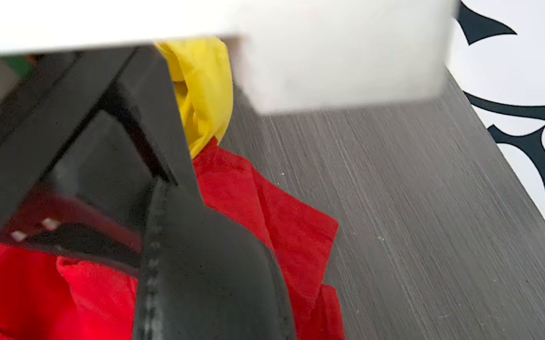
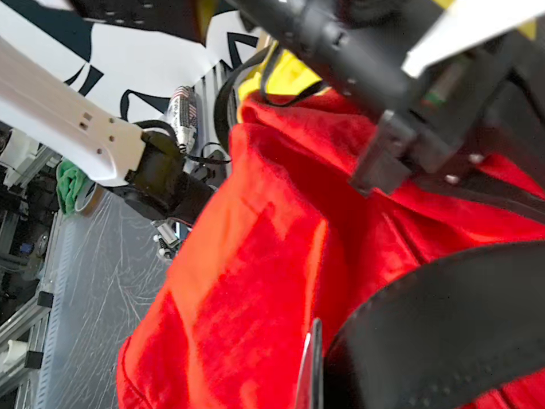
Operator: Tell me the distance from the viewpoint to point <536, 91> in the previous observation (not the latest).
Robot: 51.4cm
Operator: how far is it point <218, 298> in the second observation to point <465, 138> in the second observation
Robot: 18.1cm
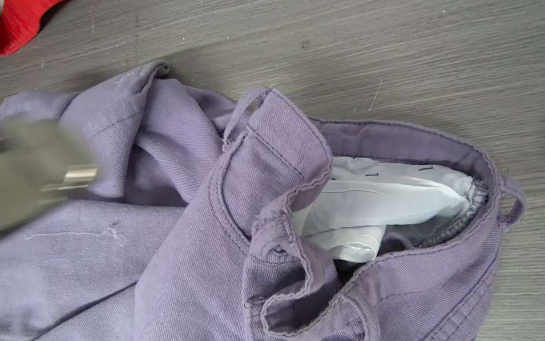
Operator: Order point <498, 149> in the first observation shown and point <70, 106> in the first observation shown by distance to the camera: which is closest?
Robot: Point <70, 106> in the first observation shown
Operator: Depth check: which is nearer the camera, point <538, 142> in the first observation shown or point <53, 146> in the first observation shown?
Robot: Point <53, 146> in the first observation shown
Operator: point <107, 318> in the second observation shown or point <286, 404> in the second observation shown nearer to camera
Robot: Point <286, 404> in the second observation shown
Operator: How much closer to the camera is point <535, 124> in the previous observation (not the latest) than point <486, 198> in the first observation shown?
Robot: 33.3cm
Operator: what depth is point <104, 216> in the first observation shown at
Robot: 8.8cm
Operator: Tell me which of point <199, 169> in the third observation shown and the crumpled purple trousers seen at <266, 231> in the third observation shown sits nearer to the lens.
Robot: The crumpled purple trousers seen at <266, 231> in the third observation shown
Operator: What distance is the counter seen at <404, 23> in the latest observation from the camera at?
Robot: 26.8cm
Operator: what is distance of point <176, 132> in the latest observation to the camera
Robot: 29.6cm
